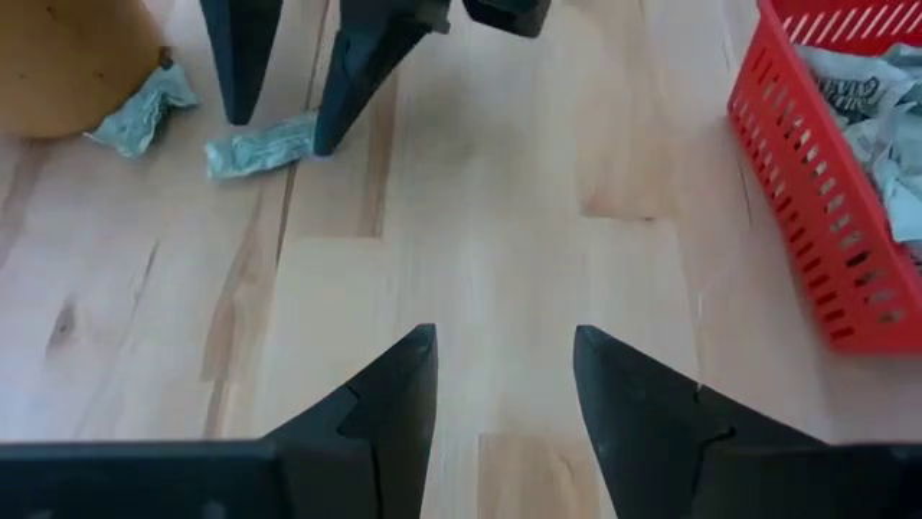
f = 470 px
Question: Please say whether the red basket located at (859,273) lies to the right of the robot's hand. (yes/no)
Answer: Yes.

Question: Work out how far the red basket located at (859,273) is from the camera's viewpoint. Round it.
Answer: 16 centimeters.

